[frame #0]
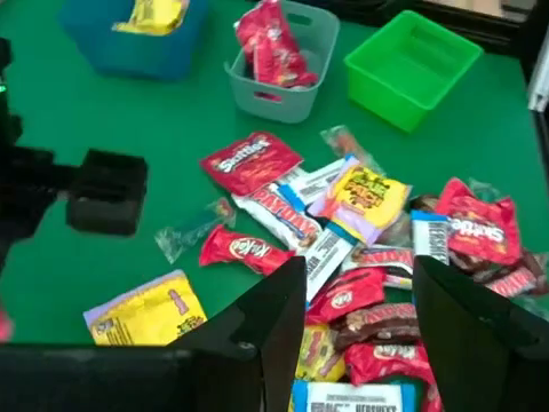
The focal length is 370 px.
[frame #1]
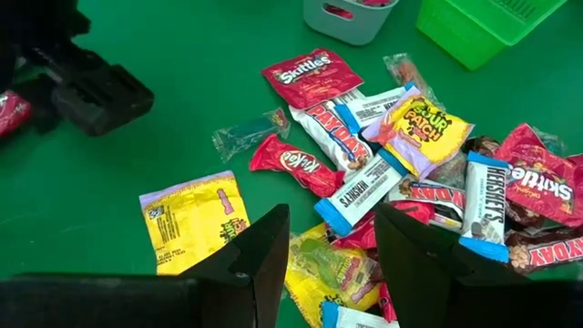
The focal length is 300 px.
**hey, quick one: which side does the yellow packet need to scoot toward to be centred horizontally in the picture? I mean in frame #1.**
right

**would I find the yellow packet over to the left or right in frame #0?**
left

